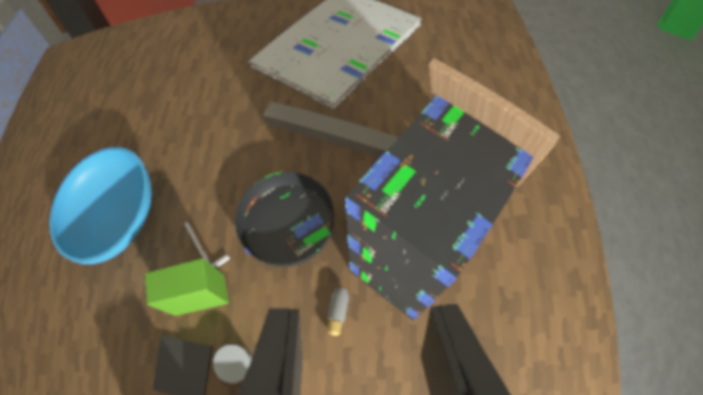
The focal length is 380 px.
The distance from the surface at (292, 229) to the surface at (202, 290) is 117 millimeters.
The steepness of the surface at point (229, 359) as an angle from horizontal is 0°.
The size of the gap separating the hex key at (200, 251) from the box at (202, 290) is 7 millimeters.
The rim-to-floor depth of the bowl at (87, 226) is 38 millimeters.
